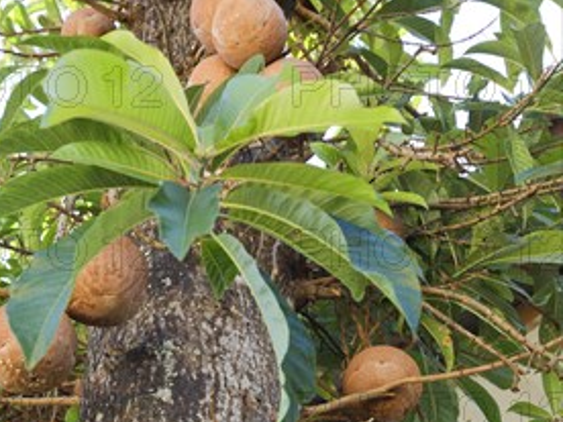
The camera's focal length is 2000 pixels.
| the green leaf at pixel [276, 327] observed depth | 2.16 m |
